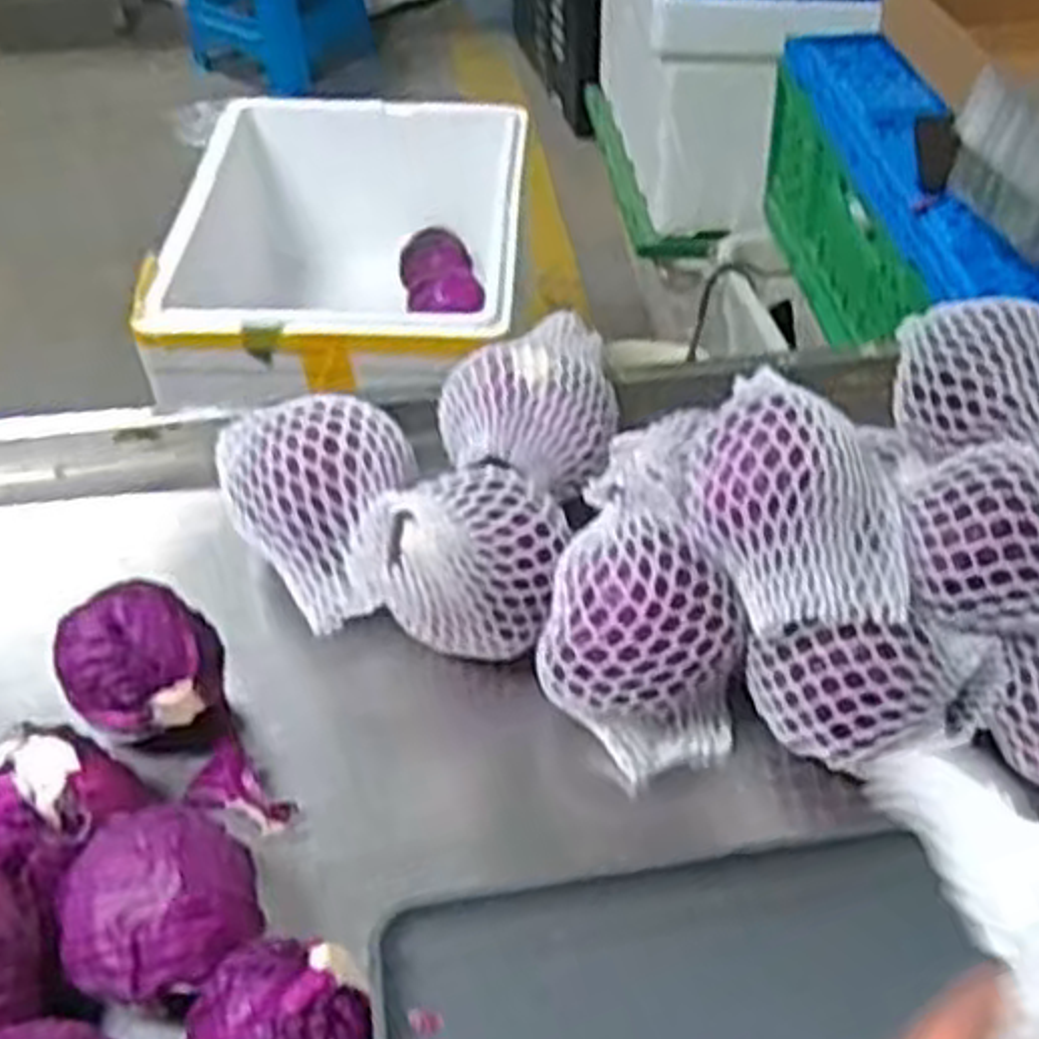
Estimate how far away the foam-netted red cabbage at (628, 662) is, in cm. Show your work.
Edge pixels: (632, 499), (632, 791)
Physical size ≈ 19.4 cm
Apparent size = 791 - 499 = 292 px
Focal length ≈ 1290 px
Distance = focal length · physical size / apparent size = 1290 · 19.4 / 292 = 85.7 cm
